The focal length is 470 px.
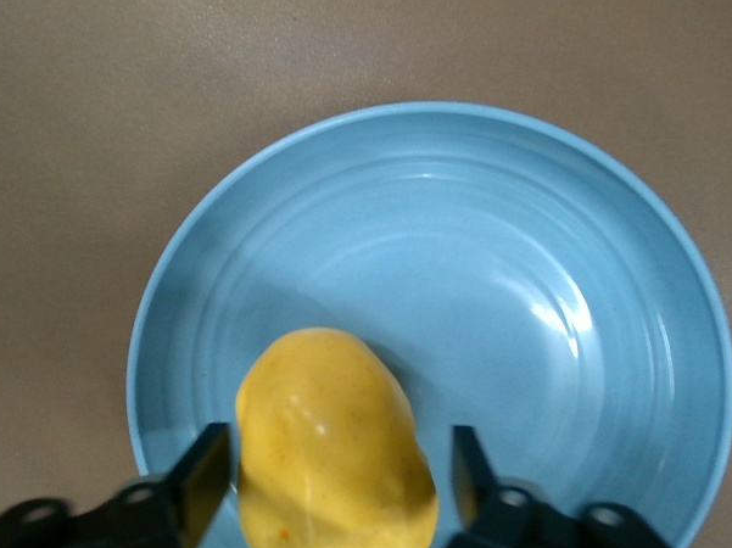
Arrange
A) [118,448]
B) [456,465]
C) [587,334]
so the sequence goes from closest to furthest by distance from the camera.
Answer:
[456,465] < [587,334] < [118,448]

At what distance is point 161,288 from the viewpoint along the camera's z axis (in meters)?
0.16

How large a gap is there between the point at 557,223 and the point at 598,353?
0.05m

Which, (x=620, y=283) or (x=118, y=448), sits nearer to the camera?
(x=620, y=283)

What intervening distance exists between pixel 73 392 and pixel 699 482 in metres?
0.23

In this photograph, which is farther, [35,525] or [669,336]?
[669,336]

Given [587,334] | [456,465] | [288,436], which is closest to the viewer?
[288,436]

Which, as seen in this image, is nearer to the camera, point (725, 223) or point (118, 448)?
point (725, 223)

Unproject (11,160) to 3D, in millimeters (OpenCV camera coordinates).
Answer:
(-130, -42, 174)

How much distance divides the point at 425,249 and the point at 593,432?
92 millimetres

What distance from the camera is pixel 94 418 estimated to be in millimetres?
188

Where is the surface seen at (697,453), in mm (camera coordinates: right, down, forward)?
(111, 60, 155)

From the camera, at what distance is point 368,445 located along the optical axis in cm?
12.8

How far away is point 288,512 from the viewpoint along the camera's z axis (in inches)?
5.01

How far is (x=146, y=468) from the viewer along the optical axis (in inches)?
6.42

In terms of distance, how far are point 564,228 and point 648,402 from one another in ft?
0.23

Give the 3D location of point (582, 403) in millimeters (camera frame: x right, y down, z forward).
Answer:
(80, 48, 171)

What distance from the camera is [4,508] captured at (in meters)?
0.20

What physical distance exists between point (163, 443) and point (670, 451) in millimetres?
179

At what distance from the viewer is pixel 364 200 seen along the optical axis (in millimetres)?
164

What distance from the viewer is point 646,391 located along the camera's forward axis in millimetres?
163

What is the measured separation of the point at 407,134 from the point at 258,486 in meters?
0.11

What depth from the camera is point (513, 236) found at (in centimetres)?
16.4
